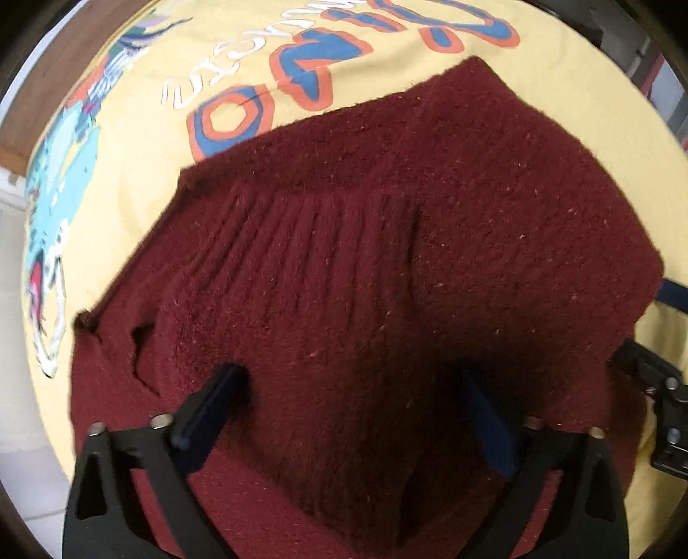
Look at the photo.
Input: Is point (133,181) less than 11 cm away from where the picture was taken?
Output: Nope
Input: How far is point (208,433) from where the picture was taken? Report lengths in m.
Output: 0.069 m
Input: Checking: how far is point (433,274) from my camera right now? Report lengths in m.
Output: 0.089 m
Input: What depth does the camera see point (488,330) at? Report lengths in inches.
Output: 3.2 in
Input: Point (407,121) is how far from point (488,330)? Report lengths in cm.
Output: 9.3 cm
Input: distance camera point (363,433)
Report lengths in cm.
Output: 8.5 cm
